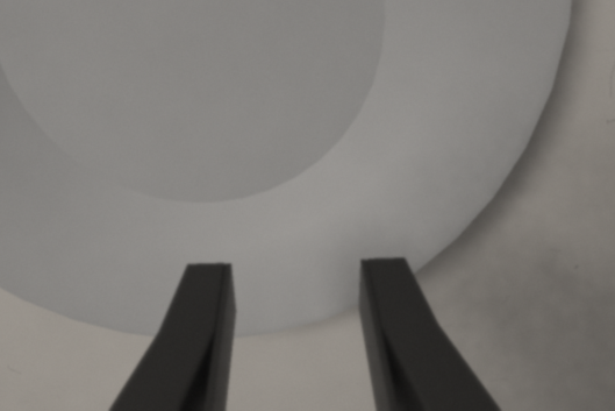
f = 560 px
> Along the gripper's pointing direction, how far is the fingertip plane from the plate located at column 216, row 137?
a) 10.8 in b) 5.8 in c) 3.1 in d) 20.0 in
c) 3.1 in
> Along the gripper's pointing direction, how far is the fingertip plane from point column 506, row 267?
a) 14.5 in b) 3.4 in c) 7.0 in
b) 3.4 in
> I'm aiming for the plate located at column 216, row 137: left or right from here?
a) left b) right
a) left
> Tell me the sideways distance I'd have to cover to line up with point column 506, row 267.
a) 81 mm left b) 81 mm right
b) 81 mm right
